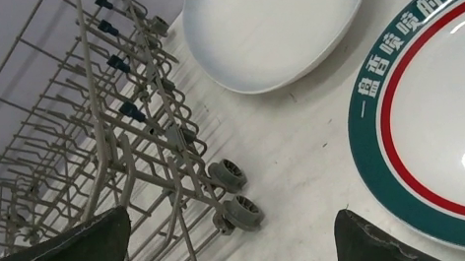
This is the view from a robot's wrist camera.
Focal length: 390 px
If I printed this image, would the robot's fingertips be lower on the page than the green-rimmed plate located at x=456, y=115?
yes
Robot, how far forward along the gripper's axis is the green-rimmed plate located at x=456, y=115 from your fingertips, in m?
0.106 m
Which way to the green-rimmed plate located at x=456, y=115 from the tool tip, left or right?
right
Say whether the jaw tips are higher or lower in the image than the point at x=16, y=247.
higher
